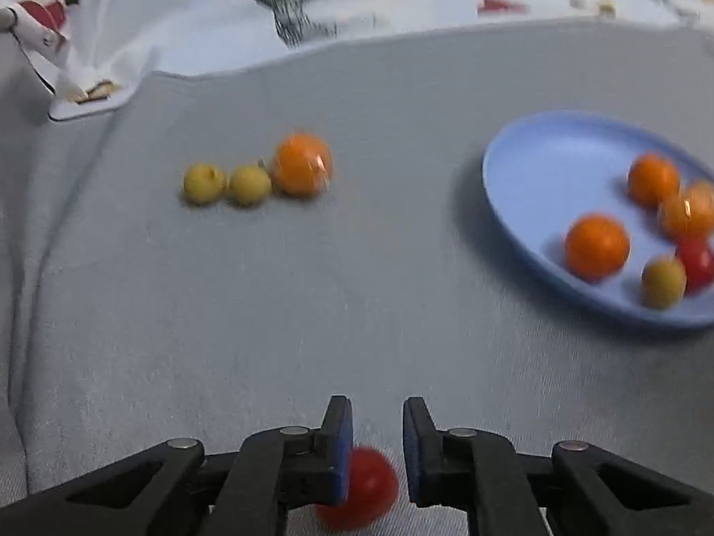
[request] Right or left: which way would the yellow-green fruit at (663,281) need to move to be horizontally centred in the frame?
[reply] left
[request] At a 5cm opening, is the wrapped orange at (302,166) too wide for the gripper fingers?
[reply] No.
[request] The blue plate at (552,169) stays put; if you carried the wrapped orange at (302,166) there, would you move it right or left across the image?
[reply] right
